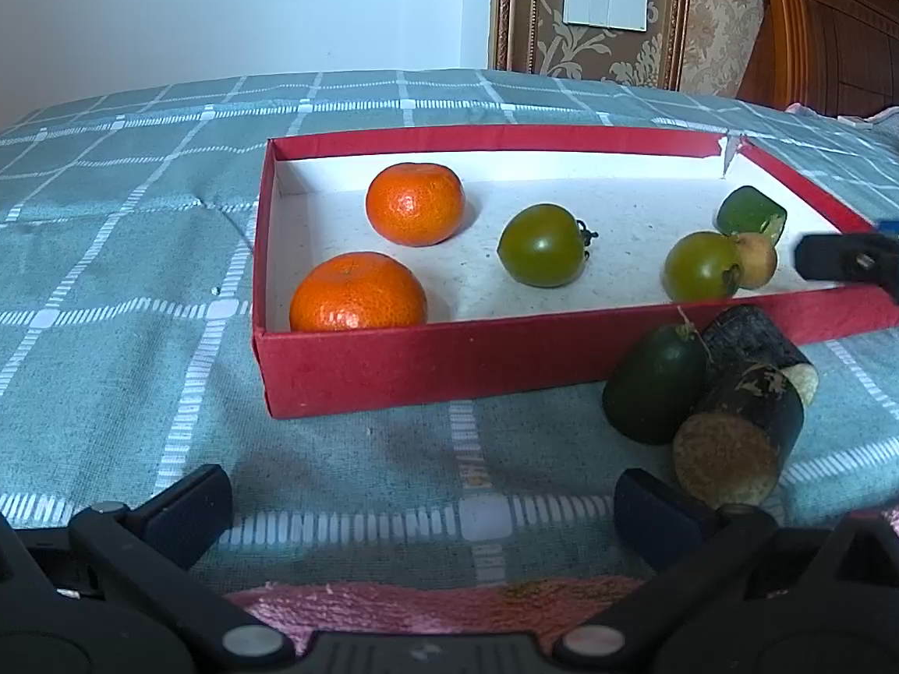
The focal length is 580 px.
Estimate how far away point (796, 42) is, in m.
0.899
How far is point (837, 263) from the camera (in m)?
0.154
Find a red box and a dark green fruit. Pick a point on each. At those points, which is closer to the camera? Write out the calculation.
Red box: at (502, 334), depth: about 17.0 cm
Dark green fruit: at (541, 249), depth: about 22.6 cm
Depths: 17.0 < 22.6
Closer: red box
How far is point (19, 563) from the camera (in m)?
0.068
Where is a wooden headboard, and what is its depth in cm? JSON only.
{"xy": [836, 46], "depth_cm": 96.7}
